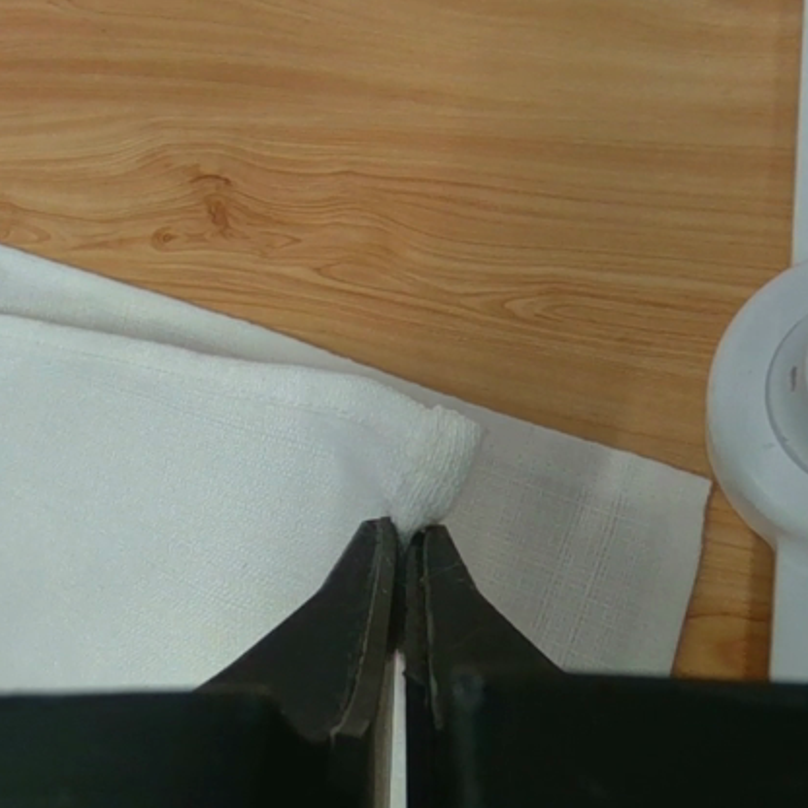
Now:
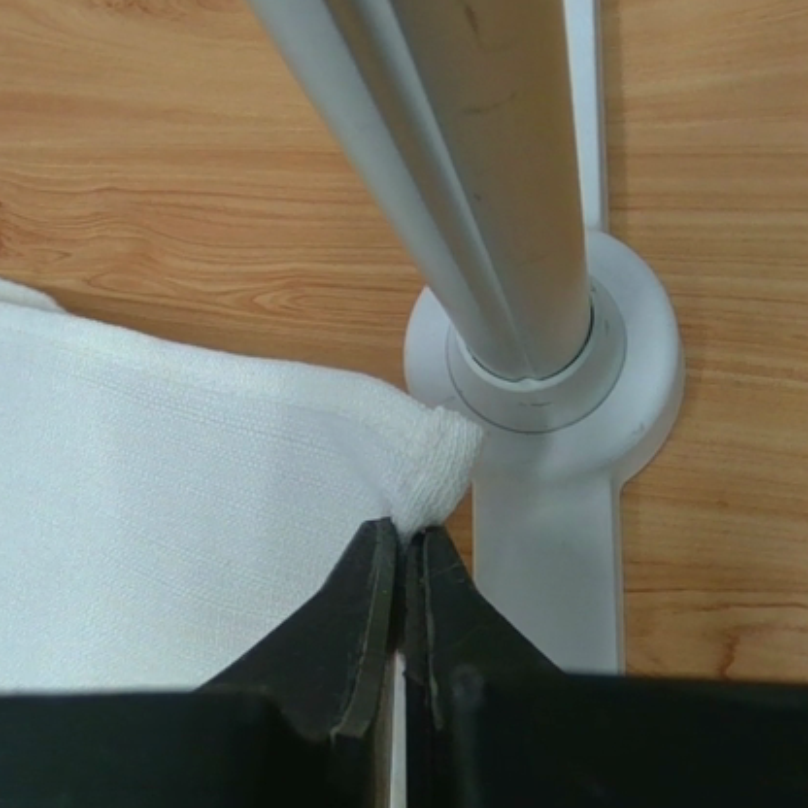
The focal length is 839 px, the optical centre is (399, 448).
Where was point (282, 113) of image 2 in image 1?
[549, 99]
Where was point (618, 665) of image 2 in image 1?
out of view
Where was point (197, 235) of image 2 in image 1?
[443, 229]
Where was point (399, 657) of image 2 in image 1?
on the gripper
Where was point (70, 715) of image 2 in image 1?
on the gripper
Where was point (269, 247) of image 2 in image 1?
[525, 248]
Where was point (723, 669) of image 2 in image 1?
out of view
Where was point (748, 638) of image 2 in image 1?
out of view
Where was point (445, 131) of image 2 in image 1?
moved
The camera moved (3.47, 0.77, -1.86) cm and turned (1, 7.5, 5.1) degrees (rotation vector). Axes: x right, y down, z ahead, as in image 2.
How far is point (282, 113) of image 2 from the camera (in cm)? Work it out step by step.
In image 1: (549, 99)
Lens distortion: small
With the camera's turn undone = (549, 99) rotated by (-1, -7.5, -5.1) degrees = (407, 113)
Disparity in x = 407 - 282 = 125 px
Pixels from centre = 407 - 399 = 8 px
Depth = (focal length * move right - pixels from centre * move ahead) / disparity = (839 * 3.47 - 8 * (-1.86)) / 125 = (2911.33 - (-14.88)) / 125 = 2926.21 / 125 = 23.4 cm
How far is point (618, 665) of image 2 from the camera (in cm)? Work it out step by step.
In image 1: out of view, so can't triangulate
Depth ≈ 16.8 cm
